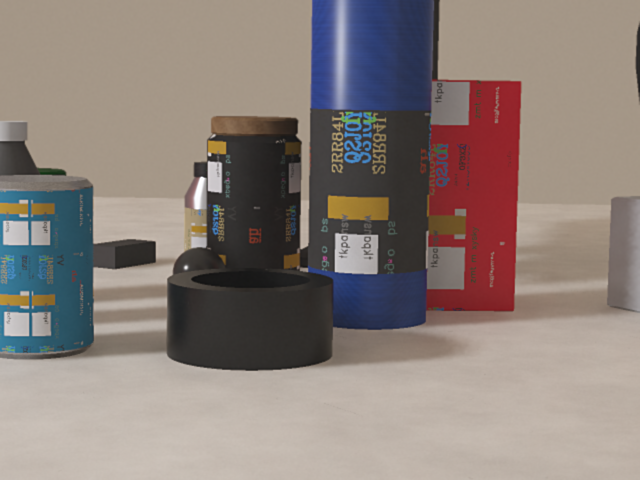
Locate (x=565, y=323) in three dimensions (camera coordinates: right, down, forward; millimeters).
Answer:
(181, 62, 994)

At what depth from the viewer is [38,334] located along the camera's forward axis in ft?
2.72

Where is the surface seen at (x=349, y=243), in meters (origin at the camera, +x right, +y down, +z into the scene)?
(0.021, 0.002, 0.951)

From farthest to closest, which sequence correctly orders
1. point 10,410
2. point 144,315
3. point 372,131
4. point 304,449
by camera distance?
point 144,315 > point 372,131 > point 10,410 > point 304,449

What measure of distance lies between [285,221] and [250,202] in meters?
0.04

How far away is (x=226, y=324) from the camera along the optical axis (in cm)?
81.0

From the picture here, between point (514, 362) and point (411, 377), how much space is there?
8.4cm

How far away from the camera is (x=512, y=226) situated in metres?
1.04

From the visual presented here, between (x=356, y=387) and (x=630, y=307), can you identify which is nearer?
(x=356, y=387)

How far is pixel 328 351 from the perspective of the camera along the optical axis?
2.778 ft

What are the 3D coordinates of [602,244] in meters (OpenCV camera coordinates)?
(0.317, 0.005, 1.510)

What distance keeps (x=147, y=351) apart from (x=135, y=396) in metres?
0.13

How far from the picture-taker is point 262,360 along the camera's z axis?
812 millimetres

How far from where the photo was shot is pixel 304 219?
1.74 metres

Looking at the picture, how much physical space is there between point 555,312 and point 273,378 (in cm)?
32.8

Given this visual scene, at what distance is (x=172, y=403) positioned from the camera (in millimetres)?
725

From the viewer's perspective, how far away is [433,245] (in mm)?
1035

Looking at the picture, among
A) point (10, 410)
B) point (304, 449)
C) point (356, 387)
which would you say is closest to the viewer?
point (304, 449)

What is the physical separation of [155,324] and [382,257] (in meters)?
0.17

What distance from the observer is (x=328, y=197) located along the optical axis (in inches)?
37.65

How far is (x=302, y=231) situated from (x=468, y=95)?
0.60 m

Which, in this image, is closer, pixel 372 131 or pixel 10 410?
pixel 10 410

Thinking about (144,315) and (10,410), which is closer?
(10,410)
